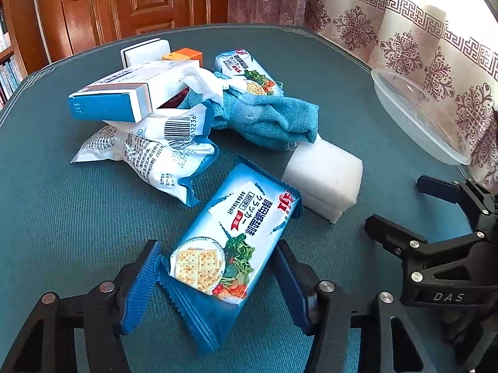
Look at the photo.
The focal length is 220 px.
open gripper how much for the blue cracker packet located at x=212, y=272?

4.3 cm.

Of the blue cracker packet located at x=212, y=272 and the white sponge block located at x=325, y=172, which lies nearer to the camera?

The blue cracker packet.

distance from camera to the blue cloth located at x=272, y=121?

14.3 cm.

